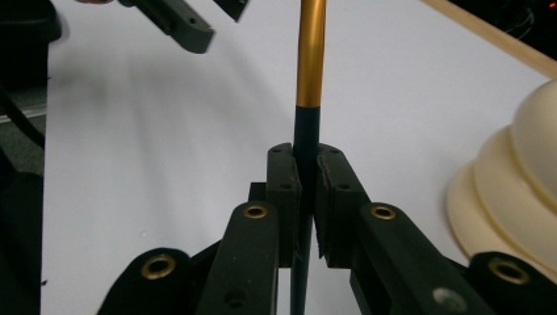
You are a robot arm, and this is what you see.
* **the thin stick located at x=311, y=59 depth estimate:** 3.5 in.
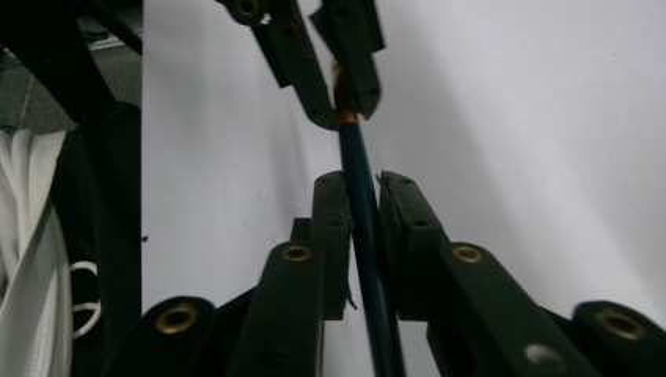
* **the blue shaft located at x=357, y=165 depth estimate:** 3.7 in.
